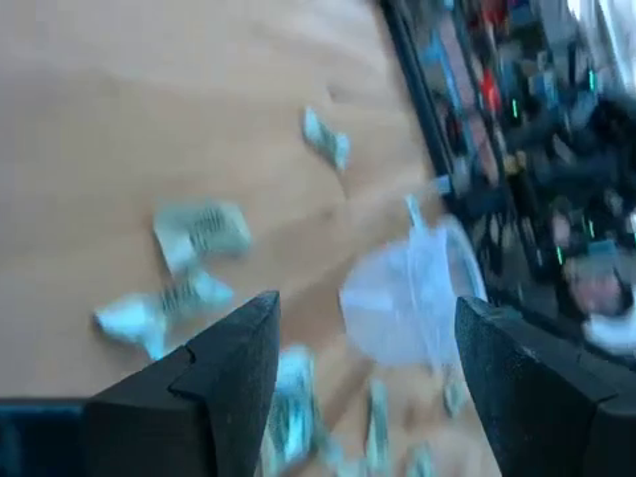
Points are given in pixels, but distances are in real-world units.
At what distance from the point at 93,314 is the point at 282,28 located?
0.952 feet

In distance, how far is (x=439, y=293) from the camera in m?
0.279

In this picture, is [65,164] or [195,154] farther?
[195,154]

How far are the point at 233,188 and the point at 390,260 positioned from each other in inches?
5.09

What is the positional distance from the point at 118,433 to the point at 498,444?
7.4cm

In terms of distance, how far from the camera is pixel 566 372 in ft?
0.217

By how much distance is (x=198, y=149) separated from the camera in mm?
235

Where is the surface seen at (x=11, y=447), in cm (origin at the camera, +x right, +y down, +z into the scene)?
(-2.6, 1.7, 3.6)

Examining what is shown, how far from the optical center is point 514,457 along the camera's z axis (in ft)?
0.255

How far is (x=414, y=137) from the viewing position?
2.062 feet

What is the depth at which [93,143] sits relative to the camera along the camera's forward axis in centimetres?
18.2

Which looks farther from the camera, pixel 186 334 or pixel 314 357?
pixel 314 357

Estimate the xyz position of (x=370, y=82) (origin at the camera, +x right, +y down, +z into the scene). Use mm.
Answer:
(64, -190, 524)

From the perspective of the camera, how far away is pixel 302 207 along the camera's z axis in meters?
0.310

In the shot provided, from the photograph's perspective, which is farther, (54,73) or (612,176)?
(612,176)

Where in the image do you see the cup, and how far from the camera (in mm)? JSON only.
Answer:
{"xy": [412, 292], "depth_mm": 286}

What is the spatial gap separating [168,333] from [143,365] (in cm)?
1.7

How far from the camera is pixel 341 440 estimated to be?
27.2 centimetres
